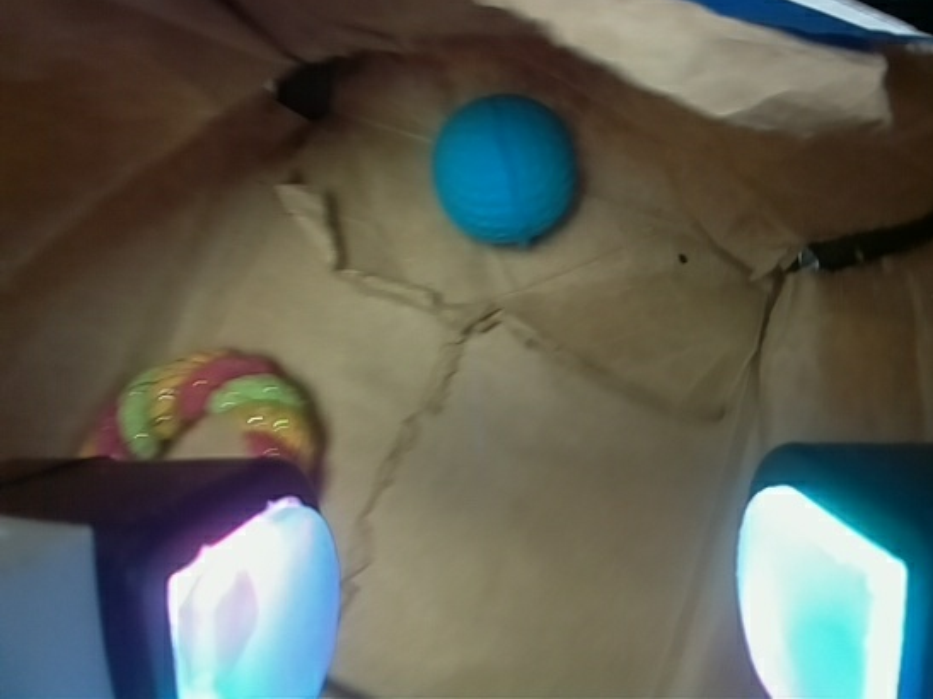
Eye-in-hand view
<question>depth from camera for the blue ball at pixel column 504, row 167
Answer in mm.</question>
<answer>141 millimetres</answer>
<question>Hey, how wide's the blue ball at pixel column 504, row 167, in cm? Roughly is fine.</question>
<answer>4 centimetres</answer>
